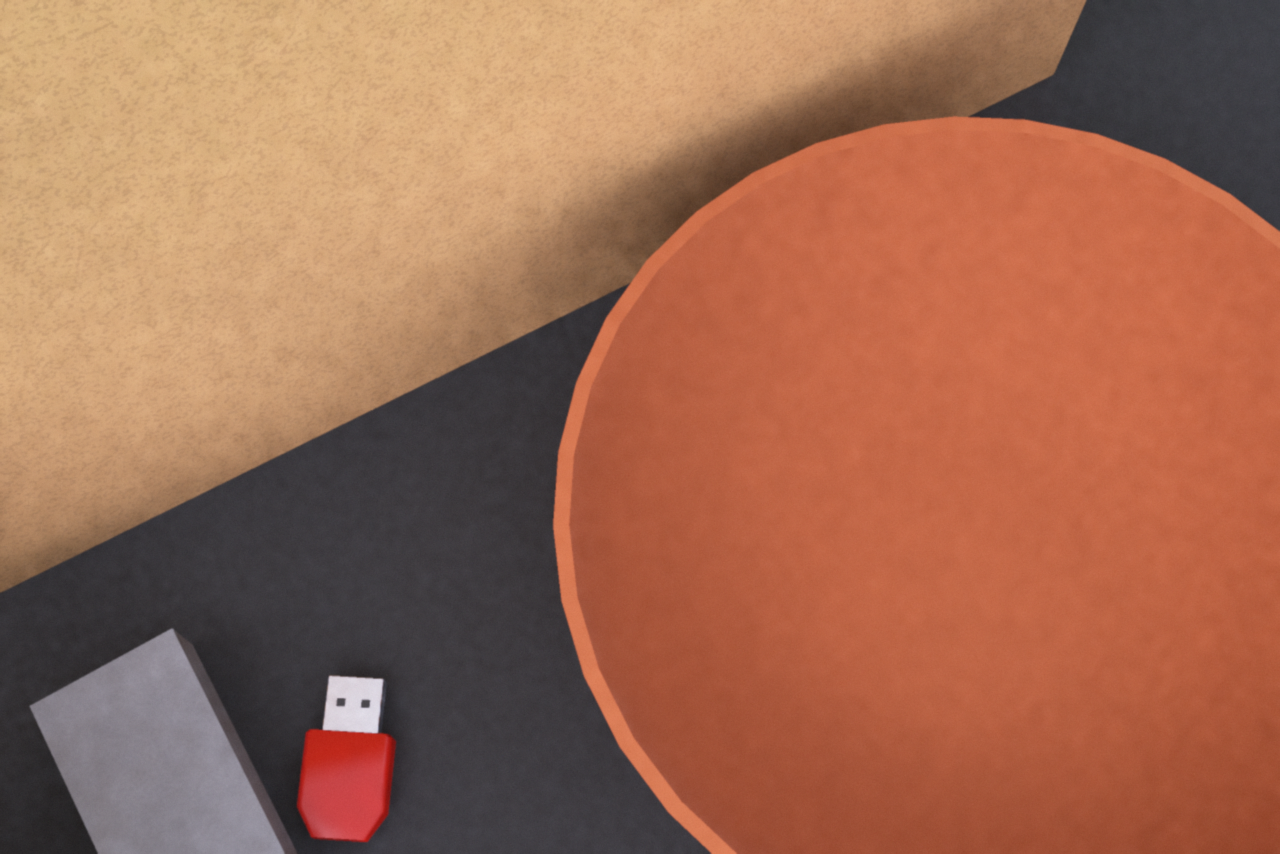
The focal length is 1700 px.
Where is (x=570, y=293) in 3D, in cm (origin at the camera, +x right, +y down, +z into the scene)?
(-1.6, -3.1, 38.9)

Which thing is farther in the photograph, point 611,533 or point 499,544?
point 499,544

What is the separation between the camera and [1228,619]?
1.179ft

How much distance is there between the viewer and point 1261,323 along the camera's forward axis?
35.2 centimetres

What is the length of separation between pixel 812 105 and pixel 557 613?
12.4cm

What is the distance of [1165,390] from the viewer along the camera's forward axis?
1.221 feet

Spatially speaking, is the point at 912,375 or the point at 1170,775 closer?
the point at 1170,775

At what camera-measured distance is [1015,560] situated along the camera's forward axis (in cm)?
37.5

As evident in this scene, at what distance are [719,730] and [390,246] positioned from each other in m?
0.118

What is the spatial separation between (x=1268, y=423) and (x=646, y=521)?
133mm

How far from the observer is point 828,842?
0.338 meters

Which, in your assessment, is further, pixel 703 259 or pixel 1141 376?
pixel 1141 376

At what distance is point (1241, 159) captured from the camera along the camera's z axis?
1.350ft

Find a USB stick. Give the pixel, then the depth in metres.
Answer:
(347, 763), 0.357 metres

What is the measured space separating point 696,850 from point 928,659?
0.212 ft

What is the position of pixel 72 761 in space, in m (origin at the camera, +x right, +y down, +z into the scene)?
(-0.116, 0.069, 0.348)

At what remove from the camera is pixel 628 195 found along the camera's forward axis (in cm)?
35.8

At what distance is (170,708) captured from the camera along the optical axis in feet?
1.154
